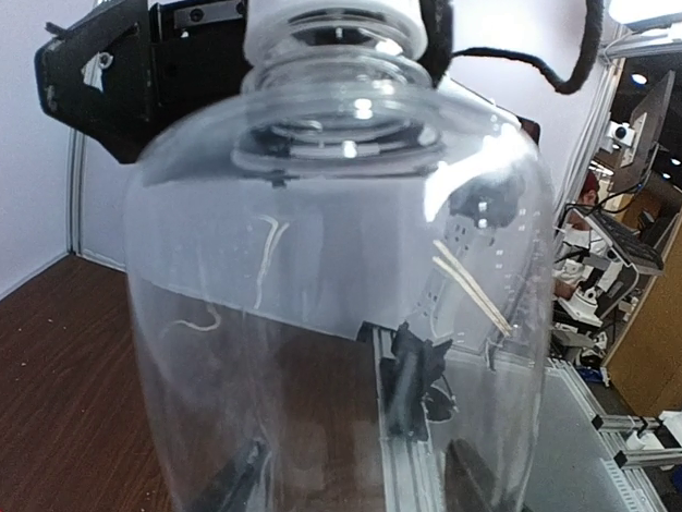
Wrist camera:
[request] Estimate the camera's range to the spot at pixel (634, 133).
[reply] 21.1 inches.
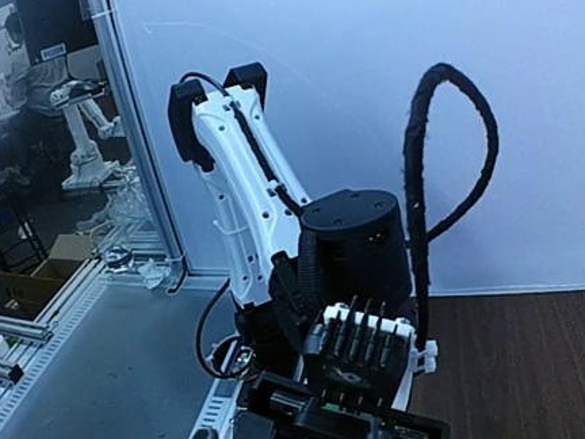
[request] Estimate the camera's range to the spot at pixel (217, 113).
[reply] 15.7 inches.
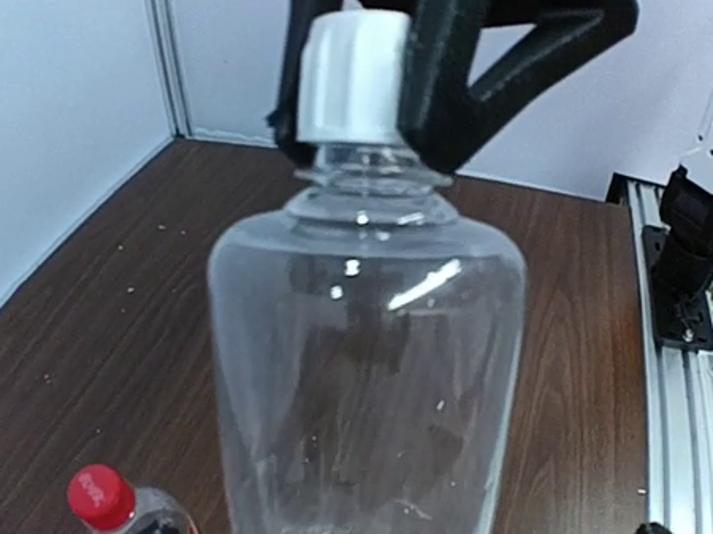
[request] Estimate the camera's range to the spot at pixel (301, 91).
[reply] 3.9 inches.
